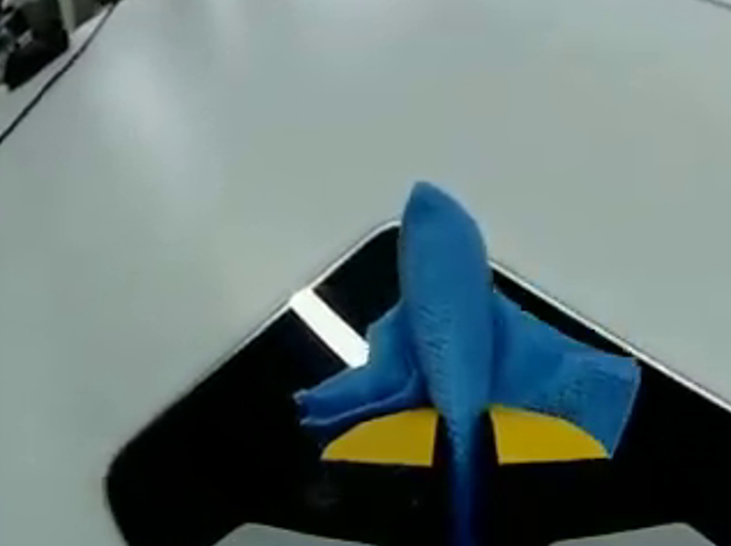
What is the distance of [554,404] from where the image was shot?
0.367 feet

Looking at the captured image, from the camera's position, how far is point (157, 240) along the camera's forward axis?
0.700ft

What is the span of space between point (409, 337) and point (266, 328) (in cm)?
6.4

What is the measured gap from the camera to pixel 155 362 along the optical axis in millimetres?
174

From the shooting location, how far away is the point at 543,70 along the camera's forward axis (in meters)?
0.227

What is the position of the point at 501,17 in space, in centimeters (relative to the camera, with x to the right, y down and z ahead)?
(8.4, -16.3, 27.1)

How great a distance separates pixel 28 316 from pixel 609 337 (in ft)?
0.838

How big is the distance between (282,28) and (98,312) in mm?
241

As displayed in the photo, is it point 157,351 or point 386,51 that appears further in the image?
point 386,51

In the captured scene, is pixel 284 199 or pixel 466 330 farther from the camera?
pixel 284 199

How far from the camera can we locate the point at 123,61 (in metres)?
0.370

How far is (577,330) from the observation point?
0.139 m

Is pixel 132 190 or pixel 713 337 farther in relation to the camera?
pixel 132 190

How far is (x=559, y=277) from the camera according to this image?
0.510 feet

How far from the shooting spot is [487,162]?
0.195 metres

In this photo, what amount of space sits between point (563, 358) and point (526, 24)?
232 millimetres

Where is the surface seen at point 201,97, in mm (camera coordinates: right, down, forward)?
(-108, -107, 284)

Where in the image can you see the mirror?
(688,494)

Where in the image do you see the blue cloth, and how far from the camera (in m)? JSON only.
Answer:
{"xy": [457, 321], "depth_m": 0.114}
